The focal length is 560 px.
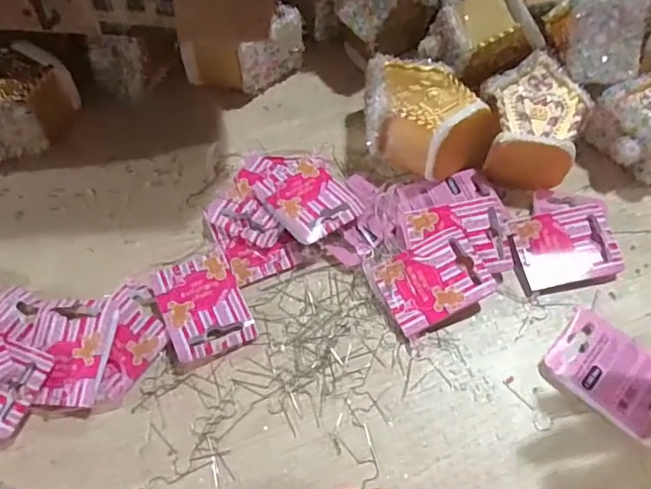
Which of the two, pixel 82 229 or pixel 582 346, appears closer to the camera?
pixel 582 346

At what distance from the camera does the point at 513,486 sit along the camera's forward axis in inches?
10.96

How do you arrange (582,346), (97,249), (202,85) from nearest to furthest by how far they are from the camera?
(582,346), (97,249), (202,85)

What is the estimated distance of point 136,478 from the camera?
0.281 m

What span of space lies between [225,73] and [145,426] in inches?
9.54

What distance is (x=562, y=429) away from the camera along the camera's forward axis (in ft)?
0.960

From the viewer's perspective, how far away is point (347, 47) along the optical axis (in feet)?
1.418

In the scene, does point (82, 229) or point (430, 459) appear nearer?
point (430, 459)

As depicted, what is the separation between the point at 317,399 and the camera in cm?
30.1

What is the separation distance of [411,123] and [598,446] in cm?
20.2

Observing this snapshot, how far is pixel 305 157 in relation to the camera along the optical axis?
0.368m

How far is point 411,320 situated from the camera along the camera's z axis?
1.032 feet

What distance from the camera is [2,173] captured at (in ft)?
1.235

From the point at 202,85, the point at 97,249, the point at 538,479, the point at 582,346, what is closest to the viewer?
the point at 538,479

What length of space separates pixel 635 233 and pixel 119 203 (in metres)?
0.331

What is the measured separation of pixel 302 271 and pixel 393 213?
6.7 centimetres

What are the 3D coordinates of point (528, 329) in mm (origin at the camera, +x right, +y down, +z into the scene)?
(116, 48, 321)

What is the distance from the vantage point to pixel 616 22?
347 mm

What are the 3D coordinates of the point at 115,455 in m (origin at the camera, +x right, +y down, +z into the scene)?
(-0.107, 0.108, 0.287)

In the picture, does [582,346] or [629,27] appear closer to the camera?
[582,346]

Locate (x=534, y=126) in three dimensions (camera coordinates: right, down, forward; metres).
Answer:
(0.127, -0.072, 0.343)

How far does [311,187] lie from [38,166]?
186 millimetres

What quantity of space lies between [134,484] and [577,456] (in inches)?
8.78
